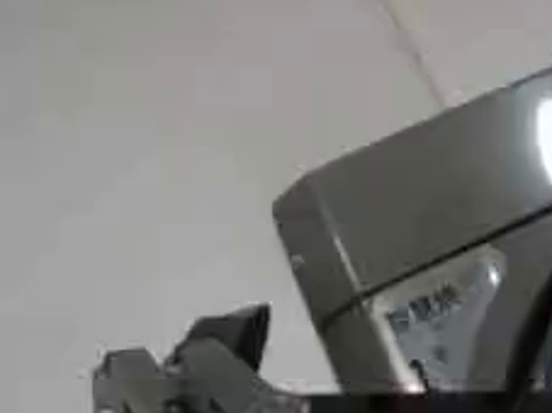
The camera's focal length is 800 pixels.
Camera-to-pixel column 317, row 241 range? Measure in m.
0.72 m
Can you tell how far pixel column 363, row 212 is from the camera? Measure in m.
0.72 m
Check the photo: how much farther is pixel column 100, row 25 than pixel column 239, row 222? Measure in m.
0.30 m
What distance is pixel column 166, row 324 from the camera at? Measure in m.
1.52 m
